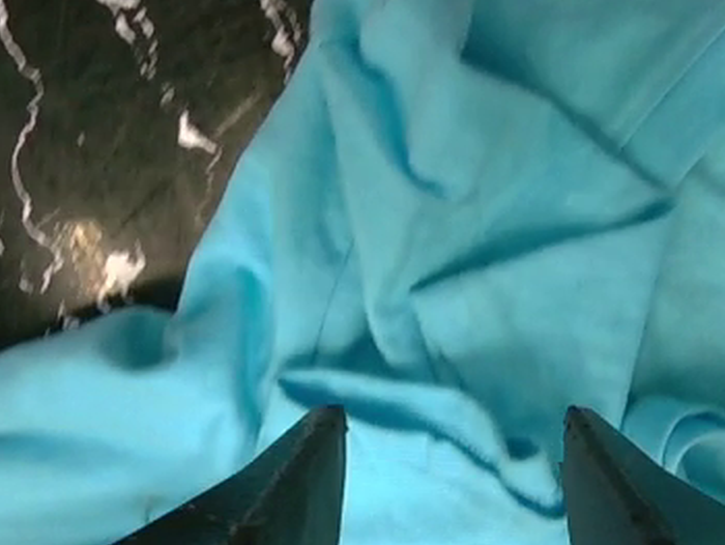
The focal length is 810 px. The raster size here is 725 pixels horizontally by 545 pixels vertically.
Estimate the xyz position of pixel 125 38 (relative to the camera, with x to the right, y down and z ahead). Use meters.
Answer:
(-0.058, -0.058, 0.214)

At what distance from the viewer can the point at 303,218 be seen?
0.210m

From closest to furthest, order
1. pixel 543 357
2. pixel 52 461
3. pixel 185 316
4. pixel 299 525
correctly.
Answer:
pixel 299 525
pixel 543 357
pixel 185 316
pixel 52 461

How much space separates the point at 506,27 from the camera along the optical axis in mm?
185

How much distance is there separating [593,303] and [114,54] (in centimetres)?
13.6

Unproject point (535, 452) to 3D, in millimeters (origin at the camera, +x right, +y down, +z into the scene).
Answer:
(45, 47, 205)

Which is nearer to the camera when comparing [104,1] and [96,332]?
[104,1]

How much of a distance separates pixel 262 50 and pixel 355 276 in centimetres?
6.0

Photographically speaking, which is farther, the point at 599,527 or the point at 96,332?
the point at 96,332

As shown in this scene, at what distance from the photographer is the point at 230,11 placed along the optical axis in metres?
0.205

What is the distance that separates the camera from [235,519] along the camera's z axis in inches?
3.67

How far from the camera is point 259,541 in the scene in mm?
87

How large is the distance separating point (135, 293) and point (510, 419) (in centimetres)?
11.3

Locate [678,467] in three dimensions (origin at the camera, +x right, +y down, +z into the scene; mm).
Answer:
(83, 51, 203)

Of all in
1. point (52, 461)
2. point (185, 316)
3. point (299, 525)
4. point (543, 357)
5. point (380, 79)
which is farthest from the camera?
point (52, 461)

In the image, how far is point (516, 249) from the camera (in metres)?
0.200

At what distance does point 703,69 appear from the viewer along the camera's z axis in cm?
17.5

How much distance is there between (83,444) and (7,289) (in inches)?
2.01

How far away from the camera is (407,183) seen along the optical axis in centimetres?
18.4

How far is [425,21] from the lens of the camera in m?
0.166

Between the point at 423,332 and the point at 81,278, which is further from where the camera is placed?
the point at 81,278

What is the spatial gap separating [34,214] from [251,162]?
0.235 ft

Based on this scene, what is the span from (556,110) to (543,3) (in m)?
0.024
